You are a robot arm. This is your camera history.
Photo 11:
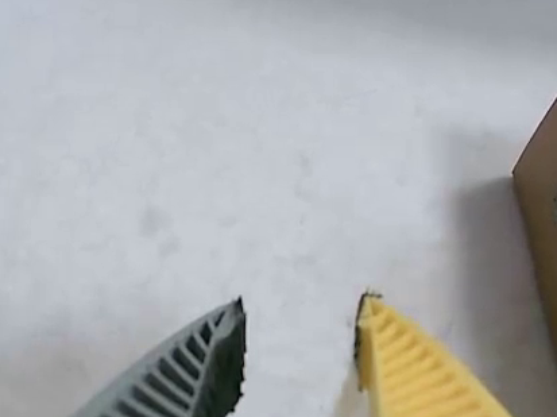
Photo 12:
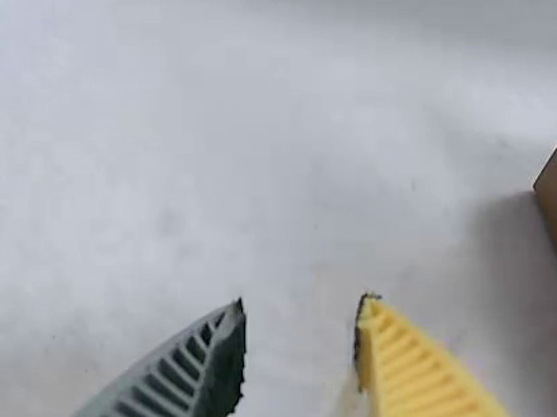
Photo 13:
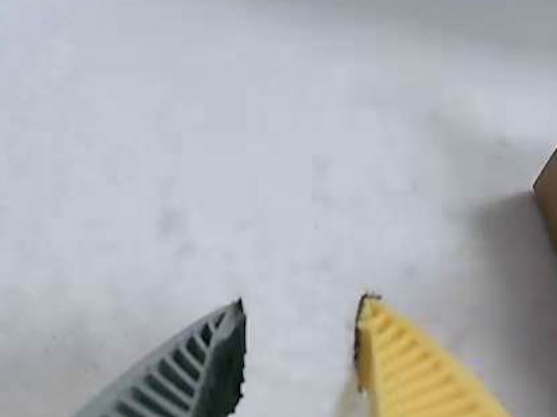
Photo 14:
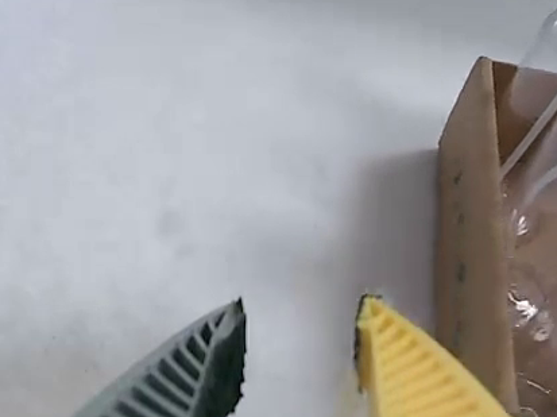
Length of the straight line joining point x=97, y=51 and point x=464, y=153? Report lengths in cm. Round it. 19 centimetres
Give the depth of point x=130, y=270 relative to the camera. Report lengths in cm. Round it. 25 centimetres
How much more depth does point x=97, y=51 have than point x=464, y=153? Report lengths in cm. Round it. 6 centimetres
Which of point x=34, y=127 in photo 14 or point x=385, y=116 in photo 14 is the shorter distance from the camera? point x=34, y=127 in photo 14
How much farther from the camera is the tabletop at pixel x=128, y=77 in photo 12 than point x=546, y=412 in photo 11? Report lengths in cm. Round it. 4 centimetres
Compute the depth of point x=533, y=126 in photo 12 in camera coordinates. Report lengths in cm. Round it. 29 centimetres
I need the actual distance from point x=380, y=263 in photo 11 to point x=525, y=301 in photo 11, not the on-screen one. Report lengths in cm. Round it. 6 centimetres
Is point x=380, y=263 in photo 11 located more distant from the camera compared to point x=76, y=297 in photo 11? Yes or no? yes
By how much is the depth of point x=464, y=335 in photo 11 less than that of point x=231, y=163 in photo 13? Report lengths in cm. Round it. 4 centimetres
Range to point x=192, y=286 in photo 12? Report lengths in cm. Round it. 20 centimetres
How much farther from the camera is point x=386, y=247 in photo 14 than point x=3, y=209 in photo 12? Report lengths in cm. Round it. 7 centimetres
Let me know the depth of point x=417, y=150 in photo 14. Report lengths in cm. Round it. 32 centimetres
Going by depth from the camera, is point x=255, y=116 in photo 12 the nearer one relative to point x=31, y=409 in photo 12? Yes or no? no
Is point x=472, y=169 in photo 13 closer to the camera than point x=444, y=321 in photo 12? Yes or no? no
